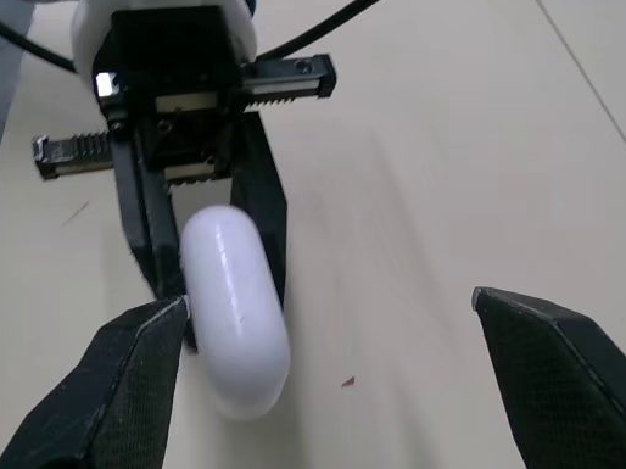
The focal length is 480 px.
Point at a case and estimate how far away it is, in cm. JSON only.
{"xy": [235, 308], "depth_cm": 10.5}
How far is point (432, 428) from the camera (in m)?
0.205
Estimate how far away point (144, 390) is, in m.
0.075
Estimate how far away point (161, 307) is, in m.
0.092
